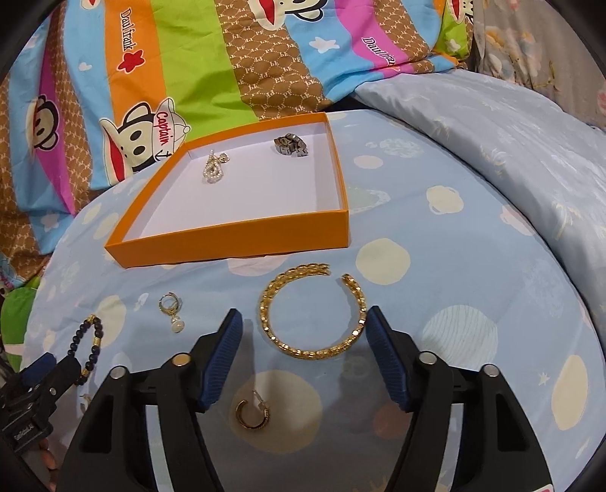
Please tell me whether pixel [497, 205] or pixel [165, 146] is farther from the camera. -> The farther one is pixel [165, 146].
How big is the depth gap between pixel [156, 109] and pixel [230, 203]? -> That's about 5 inches.
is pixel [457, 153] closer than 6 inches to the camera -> No
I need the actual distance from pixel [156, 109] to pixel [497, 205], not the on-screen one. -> Best guess: 23 inches.
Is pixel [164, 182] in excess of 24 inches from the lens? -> No
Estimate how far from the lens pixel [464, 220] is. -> Depth: 6 inches.
